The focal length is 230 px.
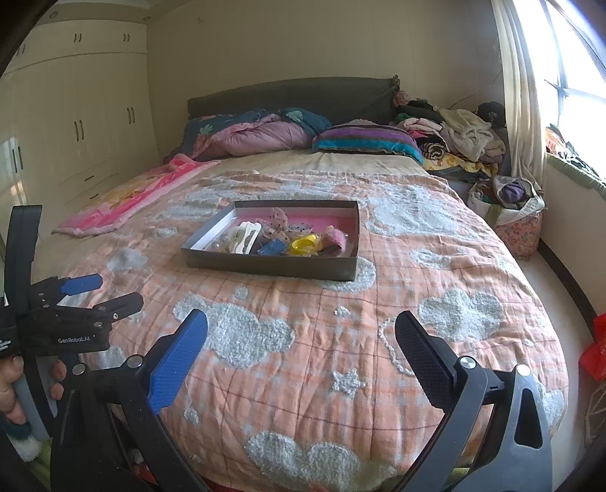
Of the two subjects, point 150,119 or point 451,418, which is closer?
point 451,418

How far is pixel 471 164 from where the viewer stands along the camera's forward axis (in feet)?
4.240

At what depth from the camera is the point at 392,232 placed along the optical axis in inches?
17.43

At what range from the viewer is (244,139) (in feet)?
4.381

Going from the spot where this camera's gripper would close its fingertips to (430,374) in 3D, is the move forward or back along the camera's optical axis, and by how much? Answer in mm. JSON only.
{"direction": "back", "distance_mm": 64}

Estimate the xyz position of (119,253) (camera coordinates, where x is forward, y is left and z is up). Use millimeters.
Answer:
(441, 448, -14)

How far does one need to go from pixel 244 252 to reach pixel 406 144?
3.882ft

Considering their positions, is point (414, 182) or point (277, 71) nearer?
point (414, 182)

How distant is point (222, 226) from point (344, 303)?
13.46 inches

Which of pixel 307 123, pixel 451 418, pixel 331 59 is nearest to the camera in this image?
pixel 451 418

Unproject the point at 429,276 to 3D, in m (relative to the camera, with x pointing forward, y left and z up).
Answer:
(0.317, -0.196, -0.045)

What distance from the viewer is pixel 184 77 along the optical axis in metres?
1.933

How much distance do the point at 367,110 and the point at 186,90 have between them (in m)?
2.064

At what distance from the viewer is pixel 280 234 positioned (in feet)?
1.325

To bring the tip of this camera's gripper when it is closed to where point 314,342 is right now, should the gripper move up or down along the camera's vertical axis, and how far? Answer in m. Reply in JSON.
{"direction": "down", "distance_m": 0.073}

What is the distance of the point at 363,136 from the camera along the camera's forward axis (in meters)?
1.165

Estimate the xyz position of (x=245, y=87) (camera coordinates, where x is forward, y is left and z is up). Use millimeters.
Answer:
(1936, 586, 1653)

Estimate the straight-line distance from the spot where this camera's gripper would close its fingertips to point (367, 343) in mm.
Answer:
150

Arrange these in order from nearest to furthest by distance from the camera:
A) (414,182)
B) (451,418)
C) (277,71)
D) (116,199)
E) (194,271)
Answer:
(451,418), (194,271), (414,182), (116,199), (277,71)

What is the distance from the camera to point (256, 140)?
4.412 ft

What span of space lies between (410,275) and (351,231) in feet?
0.524

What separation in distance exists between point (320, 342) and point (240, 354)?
0.308ft

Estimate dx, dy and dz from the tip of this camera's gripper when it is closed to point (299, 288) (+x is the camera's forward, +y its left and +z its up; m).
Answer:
(0.199, 0.005, -0.022)

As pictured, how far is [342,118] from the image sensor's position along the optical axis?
6.037ft

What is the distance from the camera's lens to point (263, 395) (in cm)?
19.9

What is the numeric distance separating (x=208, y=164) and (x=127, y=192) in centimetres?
51.4

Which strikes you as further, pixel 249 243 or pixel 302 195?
pixel 302 195
